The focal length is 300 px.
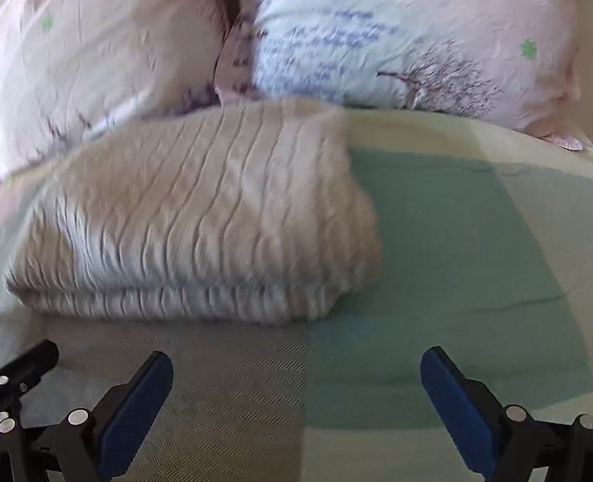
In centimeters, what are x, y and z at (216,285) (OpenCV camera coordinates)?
(-3.7, 2.0, 13.4)

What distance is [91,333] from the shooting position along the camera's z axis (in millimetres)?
143

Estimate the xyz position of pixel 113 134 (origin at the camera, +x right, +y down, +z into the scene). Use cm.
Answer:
(-15.3, -9.3, 20.9)

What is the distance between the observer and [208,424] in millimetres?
109

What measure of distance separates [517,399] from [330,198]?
13.4 cm

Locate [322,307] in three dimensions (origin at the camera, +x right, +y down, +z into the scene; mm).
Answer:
(12, 31, 139)

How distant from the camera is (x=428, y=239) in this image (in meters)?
0.18

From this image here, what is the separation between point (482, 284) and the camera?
0.15m

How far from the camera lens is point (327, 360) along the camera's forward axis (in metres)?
0.13

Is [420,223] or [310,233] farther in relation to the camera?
[420,223]

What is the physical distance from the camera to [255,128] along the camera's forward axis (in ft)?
0.61

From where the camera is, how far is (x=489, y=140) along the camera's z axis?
0.842 feet

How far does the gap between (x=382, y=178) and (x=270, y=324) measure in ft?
0.48

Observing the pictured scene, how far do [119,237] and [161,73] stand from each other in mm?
249

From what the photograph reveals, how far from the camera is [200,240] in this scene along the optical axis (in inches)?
5.04

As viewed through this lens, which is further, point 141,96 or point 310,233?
point 141,96

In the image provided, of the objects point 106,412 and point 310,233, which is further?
point 310,233

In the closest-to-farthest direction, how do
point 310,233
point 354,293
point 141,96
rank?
point 310,233, point 354,293, point 141,96

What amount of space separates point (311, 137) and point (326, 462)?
16.4 centimetres

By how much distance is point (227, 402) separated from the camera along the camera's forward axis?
11.7cm

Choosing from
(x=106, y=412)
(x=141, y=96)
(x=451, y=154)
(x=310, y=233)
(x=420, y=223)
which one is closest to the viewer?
(x=106, y=412)

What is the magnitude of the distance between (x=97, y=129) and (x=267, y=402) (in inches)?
15.57

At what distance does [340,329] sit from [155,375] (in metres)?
0.09
